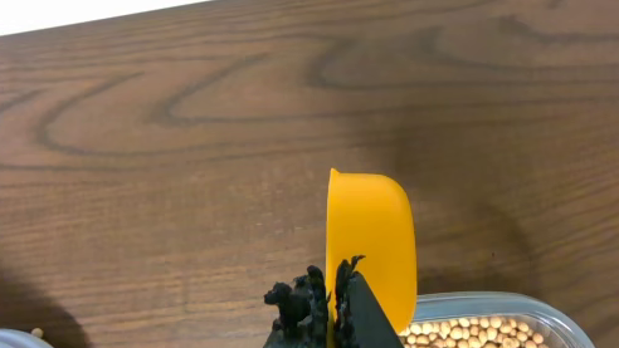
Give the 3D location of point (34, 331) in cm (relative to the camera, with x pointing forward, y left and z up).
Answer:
(30.7, 20.2, -11.6)

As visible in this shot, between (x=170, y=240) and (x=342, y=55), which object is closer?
(x=170, y=240)

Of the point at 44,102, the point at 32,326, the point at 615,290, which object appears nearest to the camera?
the point at 615,290

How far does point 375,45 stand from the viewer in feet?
1.114

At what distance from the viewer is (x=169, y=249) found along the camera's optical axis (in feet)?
1.033

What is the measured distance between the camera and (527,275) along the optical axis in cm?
28.0

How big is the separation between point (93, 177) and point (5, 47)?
16.8cm

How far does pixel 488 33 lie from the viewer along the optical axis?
1.087 feet

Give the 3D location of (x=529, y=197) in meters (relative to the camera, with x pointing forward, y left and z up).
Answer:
(0.294, -0.161, -0.017)

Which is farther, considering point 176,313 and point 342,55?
point 342,55

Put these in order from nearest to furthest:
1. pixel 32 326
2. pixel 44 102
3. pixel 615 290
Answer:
1. pixel 615 290
2. pixel 32 326
3. pixel 44 102

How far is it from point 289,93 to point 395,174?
0.109 m

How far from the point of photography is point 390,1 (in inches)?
13.74

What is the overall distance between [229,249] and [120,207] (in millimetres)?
97

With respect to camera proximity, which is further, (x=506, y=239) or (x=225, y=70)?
(x=225, y=70)

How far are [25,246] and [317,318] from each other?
34.0 centimetres

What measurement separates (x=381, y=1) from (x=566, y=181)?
209 mm

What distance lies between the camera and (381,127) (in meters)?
0.320

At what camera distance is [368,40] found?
1.121ft

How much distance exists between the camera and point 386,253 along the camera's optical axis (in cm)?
11.3

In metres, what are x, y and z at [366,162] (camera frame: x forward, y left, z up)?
(0.314, -0.044, 0.009)

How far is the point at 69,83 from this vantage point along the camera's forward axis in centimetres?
36.4

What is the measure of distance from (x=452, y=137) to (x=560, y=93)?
0.307 feet
